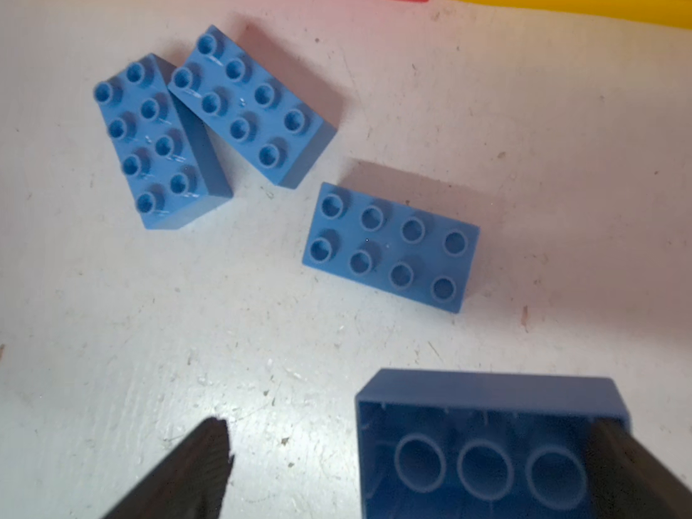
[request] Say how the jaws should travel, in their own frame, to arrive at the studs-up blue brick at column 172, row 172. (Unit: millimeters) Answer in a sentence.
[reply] The fingertips will meet the studs-up blue brick at column 172, row 172 after a gripper-frame move of 98 millimeters to the left, 20 millimeters up and 97 millimeters forward.
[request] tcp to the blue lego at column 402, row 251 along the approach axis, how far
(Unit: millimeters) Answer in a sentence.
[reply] For the fingertips to be even with the blue lego at column 402, row 251, the arm must advance 74 millimeters.
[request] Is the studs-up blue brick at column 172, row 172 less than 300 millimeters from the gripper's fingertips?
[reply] Yes.
